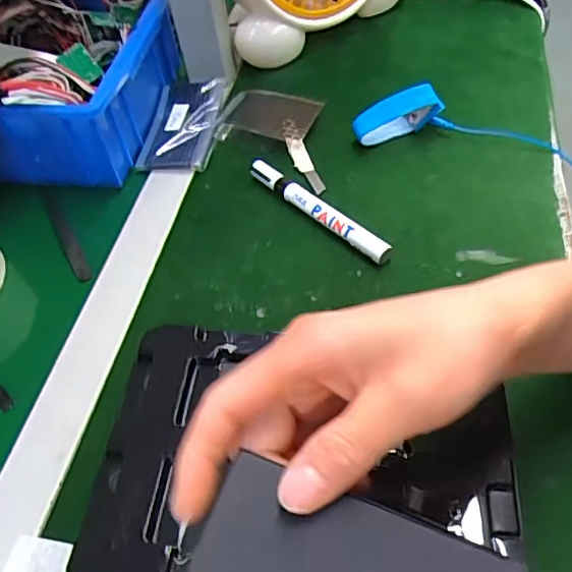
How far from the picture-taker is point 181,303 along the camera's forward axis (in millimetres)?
403

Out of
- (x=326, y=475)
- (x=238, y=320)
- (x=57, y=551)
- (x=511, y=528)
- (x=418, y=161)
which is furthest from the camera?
(x=418, y=161)

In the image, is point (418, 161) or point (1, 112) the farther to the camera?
point (418, 161)

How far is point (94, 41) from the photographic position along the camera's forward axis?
48.8 centimetres

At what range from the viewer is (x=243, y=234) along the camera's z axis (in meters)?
0.440

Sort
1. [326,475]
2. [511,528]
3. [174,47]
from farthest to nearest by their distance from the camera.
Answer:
[174,47], [511,528], [326,475]

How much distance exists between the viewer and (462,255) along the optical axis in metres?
0.404

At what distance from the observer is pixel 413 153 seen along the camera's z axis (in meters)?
0.481

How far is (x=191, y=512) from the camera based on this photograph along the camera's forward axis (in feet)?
0.664

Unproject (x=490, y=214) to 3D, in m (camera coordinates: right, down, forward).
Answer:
(0.155, -0.054, 0.430)

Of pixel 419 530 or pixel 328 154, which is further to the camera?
pixel 328 154

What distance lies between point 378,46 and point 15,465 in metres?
0.506

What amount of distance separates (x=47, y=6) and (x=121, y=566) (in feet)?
1.492

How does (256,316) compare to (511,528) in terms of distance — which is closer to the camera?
(511,528)

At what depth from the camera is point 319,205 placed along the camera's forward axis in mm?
426

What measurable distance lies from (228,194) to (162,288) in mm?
107

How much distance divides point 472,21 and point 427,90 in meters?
0.198

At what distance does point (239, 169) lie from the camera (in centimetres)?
47.9

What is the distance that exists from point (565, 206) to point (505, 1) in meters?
0.316

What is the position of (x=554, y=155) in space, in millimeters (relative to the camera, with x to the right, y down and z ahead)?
(215, -105, 454)

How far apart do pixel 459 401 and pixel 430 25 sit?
511mm

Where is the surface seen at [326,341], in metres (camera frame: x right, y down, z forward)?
(0.015, 0.021, 0.210)

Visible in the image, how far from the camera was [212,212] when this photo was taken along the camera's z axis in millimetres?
463
